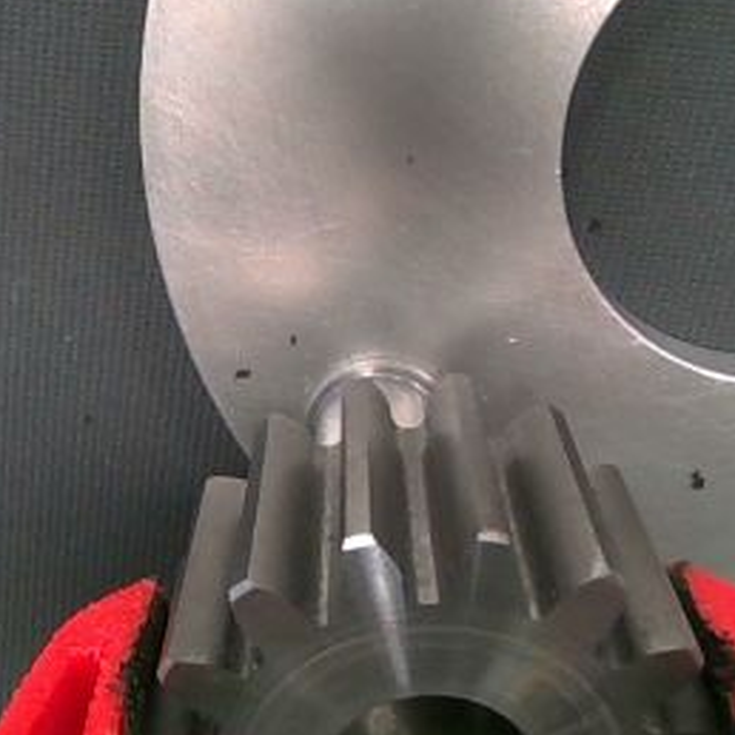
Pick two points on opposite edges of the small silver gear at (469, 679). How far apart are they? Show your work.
Real size: about 4.0 cm
Edge pixels: (165, 642), (711, 710)
Size in pixels = sqrt((711 - 165)^2 + (710 - 642)^2) = 550 px
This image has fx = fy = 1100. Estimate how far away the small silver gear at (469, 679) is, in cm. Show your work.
Depth = focal length * real size / size in pixels = 1100 * 4.0 / 550 = 8.0 cm
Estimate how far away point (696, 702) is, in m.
0.080
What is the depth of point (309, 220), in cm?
11.4
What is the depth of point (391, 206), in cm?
11.4
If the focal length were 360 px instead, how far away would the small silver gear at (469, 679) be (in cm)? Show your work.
Depth = focal length * real size / size in pixels = 360 * 4.0 / 550 = 2.6 cm
